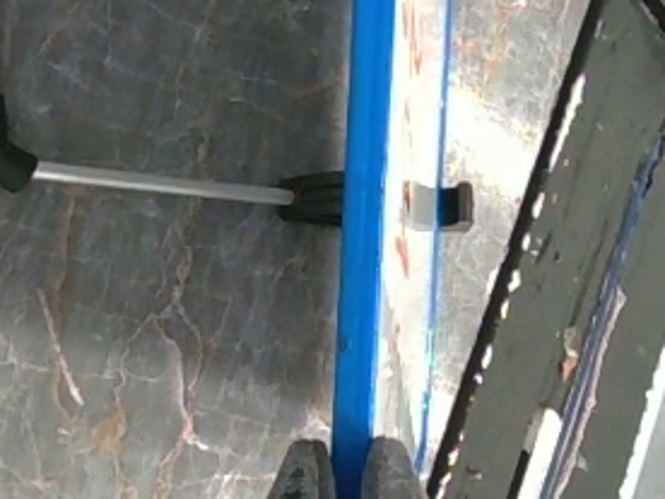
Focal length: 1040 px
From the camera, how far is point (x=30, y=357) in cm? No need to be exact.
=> 28 cm
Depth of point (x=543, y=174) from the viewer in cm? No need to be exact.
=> 43 cm
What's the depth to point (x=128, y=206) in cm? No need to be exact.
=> 30 cm
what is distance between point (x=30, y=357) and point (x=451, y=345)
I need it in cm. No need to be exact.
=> 17 cm
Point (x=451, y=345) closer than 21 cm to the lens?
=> Nope
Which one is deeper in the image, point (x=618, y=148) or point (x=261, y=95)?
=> Point (x=618, y=148)
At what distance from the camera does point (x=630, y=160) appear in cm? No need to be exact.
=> 46 cm
